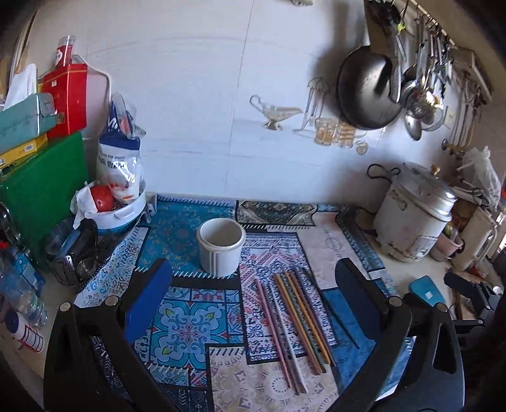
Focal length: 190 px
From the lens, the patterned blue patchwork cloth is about 0.250 m away.
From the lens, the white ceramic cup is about 0.397 m away.
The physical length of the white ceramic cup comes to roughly 0.121 m.
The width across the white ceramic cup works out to 0.085 m.
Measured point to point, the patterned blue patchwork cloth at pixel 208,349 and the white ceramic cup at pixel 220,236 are 0.227 m apart.
